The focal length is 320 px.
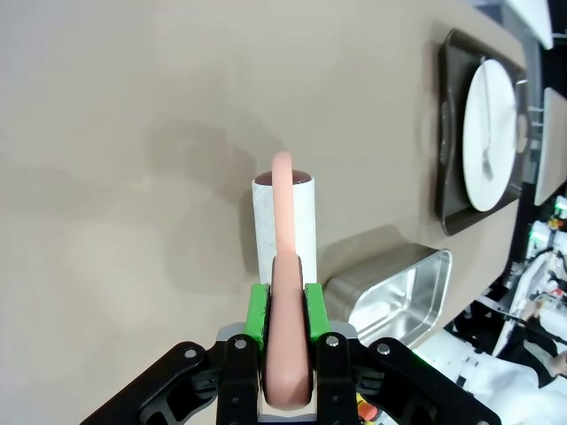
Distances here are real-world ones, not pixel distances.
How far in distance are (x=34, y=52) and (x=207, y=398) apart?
0.223 m

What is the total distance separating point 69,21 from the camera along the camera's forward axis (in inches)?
5.89

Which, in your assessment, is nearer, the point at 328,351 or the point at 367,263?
the point at 328,351

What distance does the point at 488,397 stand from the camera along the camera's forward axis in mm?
570

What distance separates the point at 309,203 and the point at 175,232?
0.104 metres

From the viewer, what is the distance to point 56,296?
0.189 meters

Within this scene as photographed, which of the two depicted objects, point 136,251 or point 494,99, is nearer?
point 136,251

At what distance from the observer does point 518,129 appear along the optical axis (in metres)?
0.531

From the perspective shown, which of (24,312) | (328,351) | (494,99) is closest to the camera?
(328,351)

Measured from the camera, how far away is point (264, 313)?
0.419 feet

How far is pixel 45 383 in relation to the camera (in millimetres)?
191

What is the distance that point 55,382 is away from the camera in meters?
0.196

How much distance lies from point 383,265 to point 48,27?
378 millimetres

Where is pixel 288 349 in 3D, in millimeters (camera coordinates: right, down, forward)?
(2, 48, 111)

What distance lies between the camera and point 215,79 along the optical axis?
8.61 inches

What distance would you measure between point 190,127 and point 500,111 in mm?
525

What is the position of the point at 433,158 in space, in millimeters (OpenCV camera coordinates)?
(202, -80, 393)

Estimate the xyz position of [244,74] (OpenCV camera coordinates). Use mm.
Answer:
(-30, -110, 229)

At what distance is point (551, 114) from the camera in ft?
3.886

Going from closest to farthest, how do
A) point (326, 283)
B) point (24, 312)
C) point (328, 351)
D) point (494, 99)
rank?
point (328, 351) → point (24, 312) → point (326, 283) → point (494, 99)

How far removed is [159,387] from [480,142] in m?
0.521

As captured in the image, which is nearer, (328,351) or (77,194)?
(328,351)

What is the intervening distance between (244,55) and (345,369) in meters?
0.223
